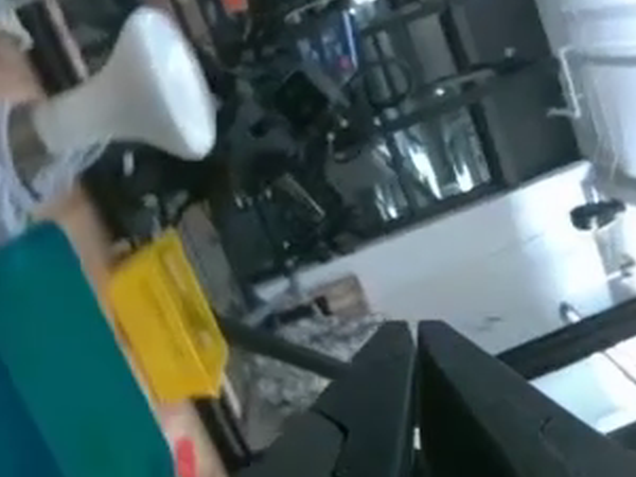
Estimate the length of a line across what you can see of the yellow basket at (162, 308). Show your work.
Real size ≈ 14.7 cm
Edge pixels: (136, 252), (198, 394)
Size in the image = sqrt((198 - 136)^2 + (394 - 252)^2) = 155 px
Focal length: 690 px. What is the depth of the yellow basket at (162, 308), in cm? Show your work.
Distance from the camera = focal length * real size / size in the image = 690 * 14.7 / 155 = 65.4 cm
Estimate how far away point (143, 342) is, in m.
0.64
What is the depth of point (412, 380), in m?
0.08
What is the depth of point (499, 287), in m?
4.69
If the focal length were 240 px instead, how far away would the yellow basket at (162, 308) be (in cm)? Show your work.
Distance from the camera = focal length * real size / size in the image = 240 * 14.7 / 155 = 22.8 cm
